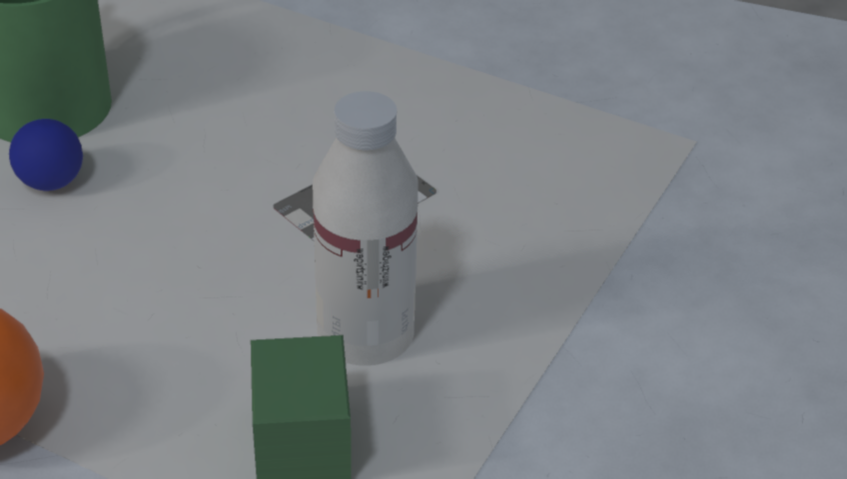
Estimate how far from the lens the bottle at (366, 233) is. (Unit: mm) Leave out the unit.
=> 741
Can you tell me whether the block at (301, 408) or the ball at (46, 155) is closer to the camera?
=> block
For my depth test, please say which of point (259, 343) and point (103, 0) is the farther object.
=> point (103, 0)
